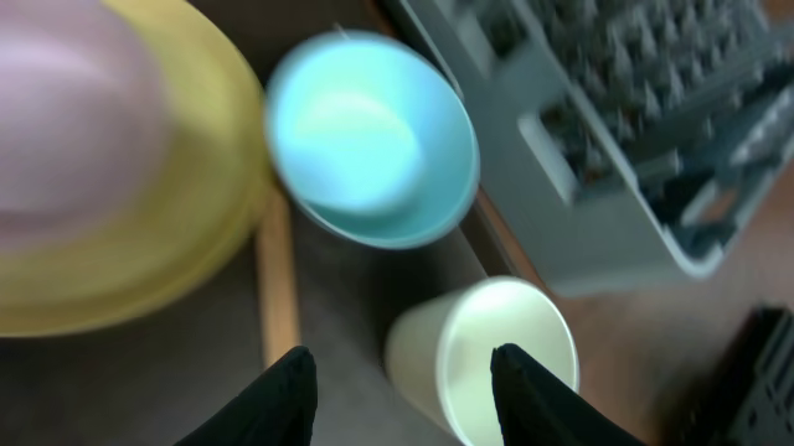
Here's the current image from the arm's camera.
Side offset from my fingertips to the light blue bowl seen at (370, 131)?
Left: 2 centimeters.
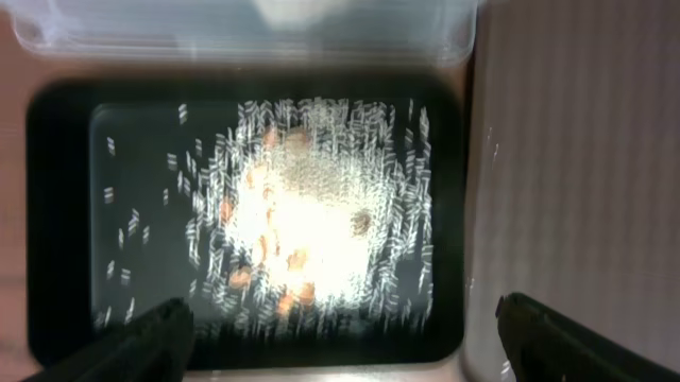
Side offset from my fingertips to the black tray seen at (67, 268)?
Left: 19 centimeters.
